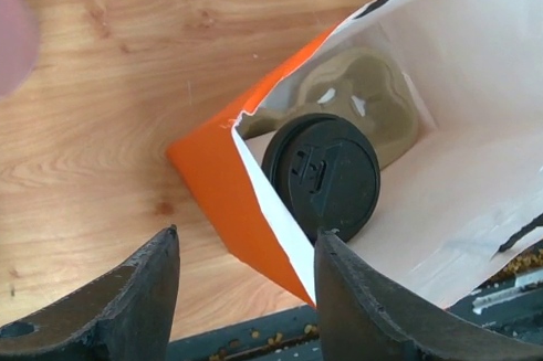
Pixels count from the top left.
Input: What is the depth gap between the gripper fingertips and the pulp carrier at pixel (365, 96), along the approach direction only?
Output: Looks like 259 millimeters.
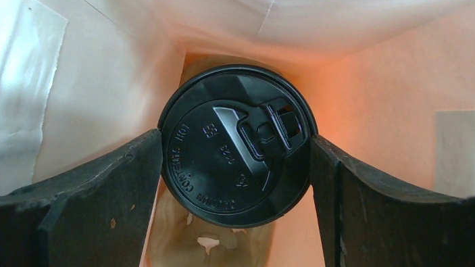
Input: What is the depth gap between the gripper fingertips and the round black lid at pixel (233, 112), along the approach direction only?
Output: Looks like 8 millimeters.
